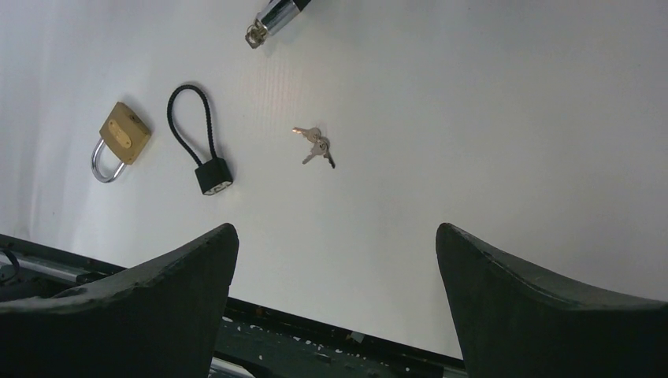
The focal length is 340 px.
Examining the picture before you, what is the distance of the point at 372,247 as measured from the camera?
0.324 metres

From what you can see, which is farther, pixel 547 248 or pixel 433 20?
pixel 433 20

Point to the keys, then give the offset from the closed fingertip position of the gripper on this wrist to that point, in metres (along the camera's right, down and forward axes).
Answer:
[315,146], offset (-0.021, -0.061, 0.195)

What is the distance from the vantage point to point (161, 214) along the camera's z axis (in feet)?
1.361

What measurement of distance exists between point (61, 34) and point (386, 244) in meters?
0.548

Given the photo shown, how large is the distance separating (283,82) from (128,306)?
31.7 cm

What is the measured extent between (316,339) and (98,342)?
1.002 ft

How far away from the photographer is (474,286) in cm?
10.6

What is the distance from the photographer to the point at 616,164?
25.8 cm

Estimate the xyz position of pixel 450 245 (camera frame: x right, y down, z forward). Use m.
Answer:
(0.043, 0.021, 0.128)

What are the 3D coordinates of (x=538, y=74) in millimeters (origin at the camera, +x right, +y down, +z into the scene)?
(166, -95, 277)

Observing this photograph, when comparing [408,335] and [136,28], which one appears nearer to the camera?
[408,335]

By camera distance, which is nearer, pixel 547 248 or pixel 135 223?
pixel 547 248

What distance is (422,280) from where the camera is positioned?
0.308 metres

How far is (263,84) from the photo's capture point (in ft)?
1.203

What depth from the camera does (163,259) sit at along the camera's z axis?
101 mm

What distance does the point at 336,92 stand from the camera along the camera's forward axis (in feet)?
1.108

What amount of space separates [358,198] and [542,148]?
0.163 metres
